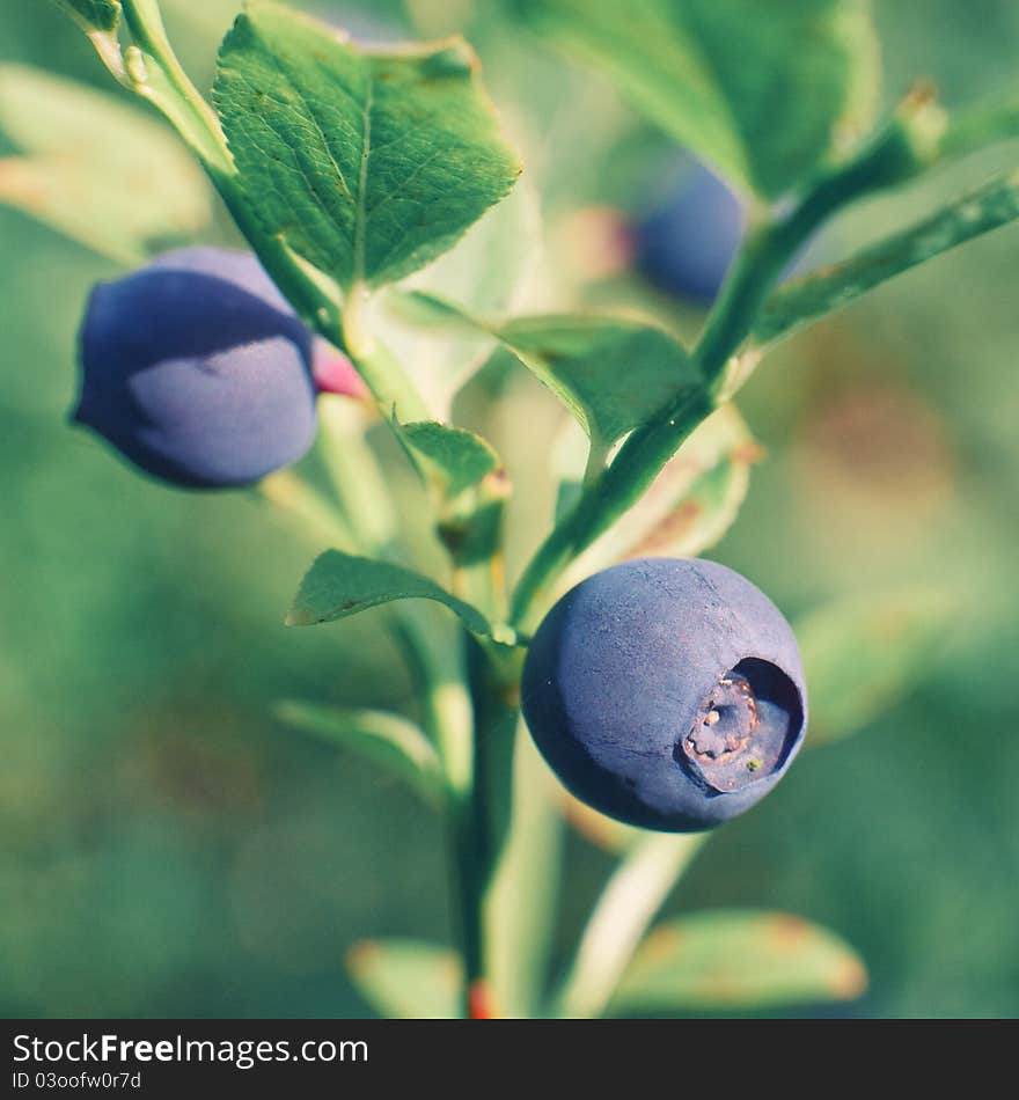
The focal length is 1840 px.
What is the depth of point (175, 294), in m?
0.06
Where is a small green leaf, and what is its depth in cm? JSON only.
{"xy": [739, 963], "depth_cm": 7.8}
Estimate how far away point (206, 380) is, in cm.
5.7
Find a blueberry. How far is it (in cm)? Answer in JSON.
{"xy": [666, 693], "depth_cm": 5.2}
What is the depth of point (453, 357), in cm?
6.2
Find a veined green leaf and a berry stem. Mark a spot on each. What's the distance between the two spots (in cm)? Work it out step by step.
Veined green leaf: pixel (587, 363), depth ≈ 4.8 cm
Berry stem: pixel (724, 344), depth ≈ 4.9 cm
Offset in the image plane ≈ 0.4 cm
Depth offset = 4.9 - 4.8 = 0.1 cm
Straight-line distance = √(offset in the image plane² + depth offset²) = √(0.4² + 0.1²) = 0.4 cm
